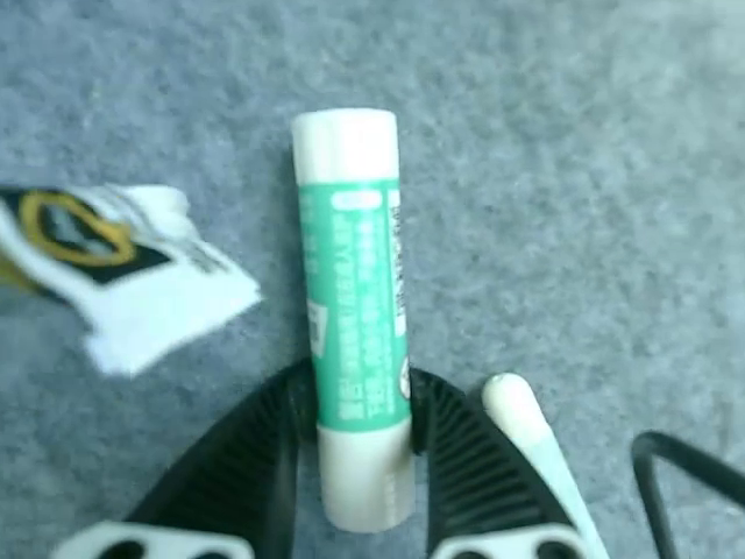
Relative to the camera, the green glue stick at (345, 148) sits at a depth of 0.095 m.
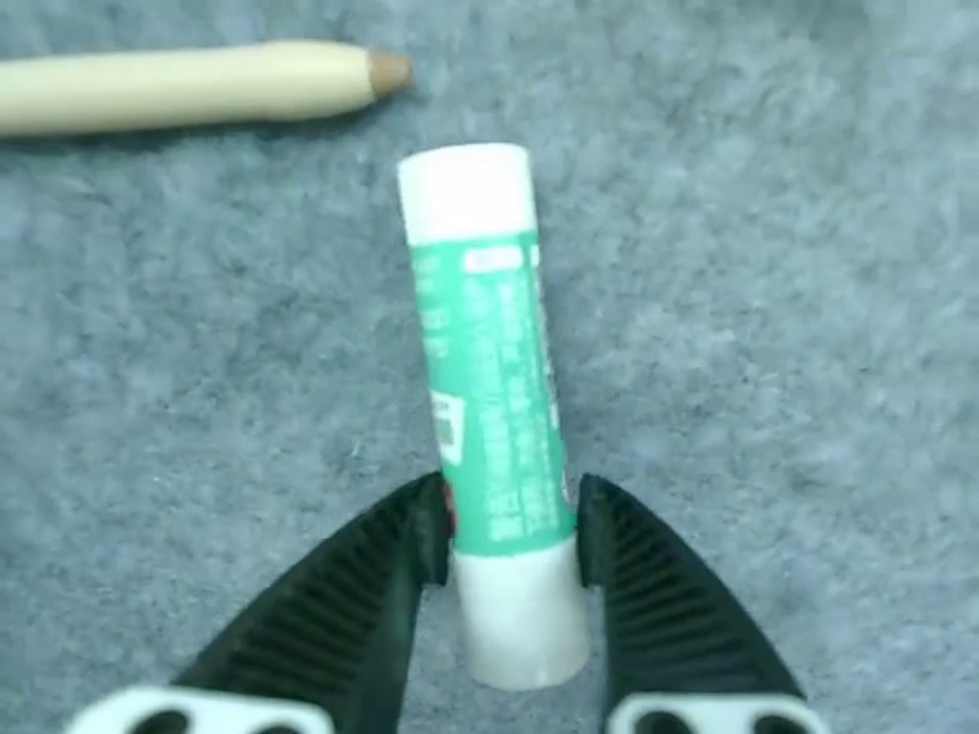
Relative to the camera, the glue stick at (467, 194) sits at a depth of 0.101 m.
